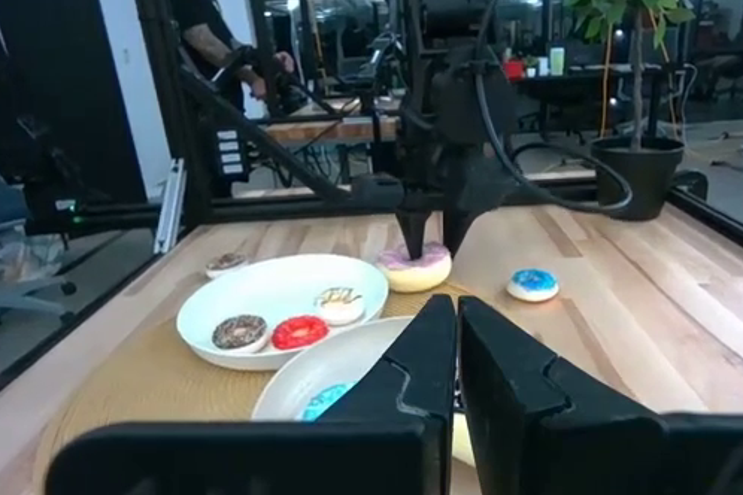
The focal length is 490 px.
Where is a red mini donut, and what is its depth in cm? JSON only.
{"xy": [302, 331], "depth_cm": 40.7}
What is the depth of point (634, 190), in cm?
64.4
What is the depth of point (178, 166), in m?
0.724
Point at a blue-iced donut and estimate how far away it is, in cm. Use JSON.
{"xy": [533, 285], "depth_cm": 47.7}
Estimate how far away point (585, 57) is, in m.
3.914
